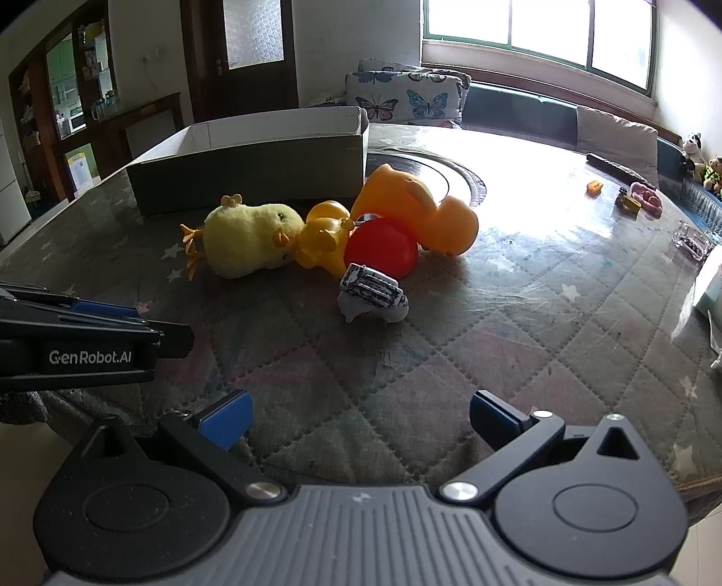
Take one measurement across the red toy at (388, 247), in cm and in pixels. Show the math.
Real size: about 4.9 cm
Edges: (349, 237), (417, 255)
Size in the image = sqrt((417 - 349)^2 + (255 - 237)^2) = 70 px
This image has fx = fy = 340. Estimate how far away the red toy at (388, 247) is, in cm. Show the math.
Distance = focal length * real size / size in the image = 340 * 4.9 / 70 = 23.8 cm
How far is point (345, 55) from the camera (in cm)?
156.2
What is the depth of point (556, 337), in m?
0.187
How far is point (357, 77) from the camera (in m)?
1.412
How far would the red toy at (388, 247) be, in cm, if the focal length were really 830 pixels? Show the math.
Distance = focal length * real size / size in the image = 830 * 4.9 / 70 = 58.1 cm
